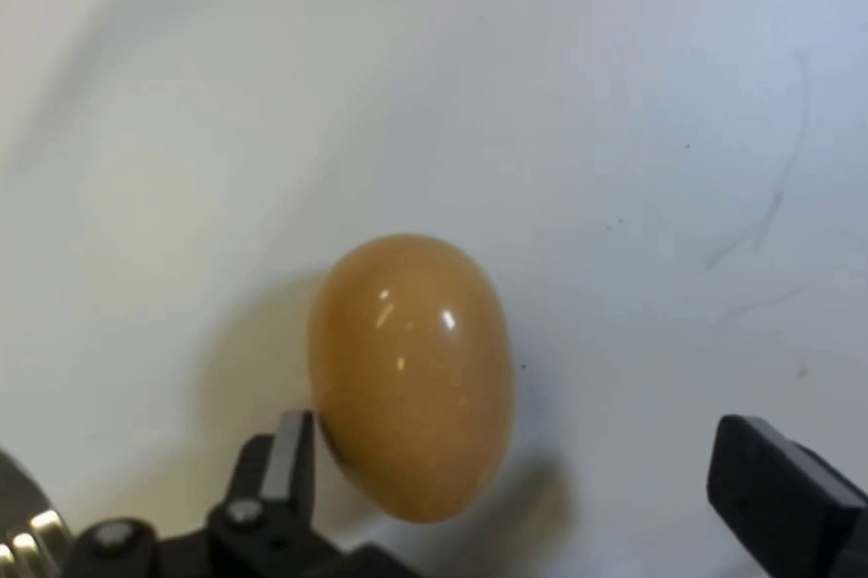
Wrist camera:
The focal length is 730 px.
- How long is it, the egg? Roughly is fine. Tell me briefly.
- Roughly 0.06 meters.
- will need to grip the egg, how wide is it
Roughly is fine. Tell me briefly.
- Somewhere near 0.04 meters.
- What's the depth to the egg? Roughly is fine. Tell me briefly.
- Around 0.14 meters.
